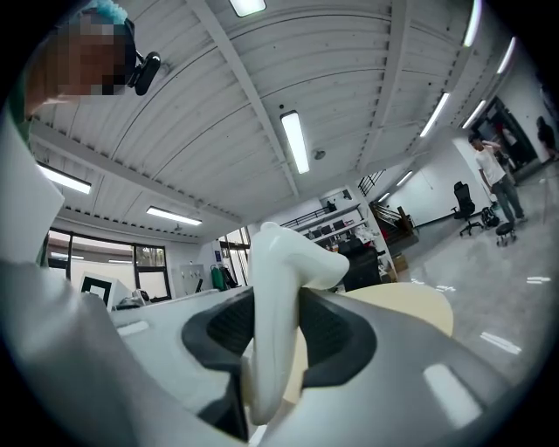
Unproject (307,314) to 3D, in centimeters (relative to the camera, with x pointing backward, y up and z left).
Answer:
(-8.7, -7.2, -2.0)

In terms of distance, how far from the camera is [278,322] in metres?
0.09

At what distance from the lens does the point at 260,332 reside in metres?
0.09

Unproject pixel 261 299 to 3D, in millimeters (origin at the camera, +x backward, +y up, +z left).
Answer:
(-91, -60, 15)

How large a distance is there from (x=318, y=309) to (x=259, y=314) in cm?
4.5

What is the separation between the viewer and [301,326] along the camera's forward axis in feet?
0.31

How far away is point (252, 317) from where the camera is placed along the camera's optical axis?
92 mm

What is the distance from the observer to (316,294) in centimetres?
8.4

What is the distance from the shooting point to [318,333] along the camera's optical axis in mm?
74

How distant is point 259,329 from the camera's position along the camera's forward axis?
0.09 metres

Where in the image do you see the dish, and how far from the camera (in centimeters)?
[278, 288], 9.1 centimeters

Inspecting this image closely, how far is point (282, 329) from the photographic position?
0.09 metres
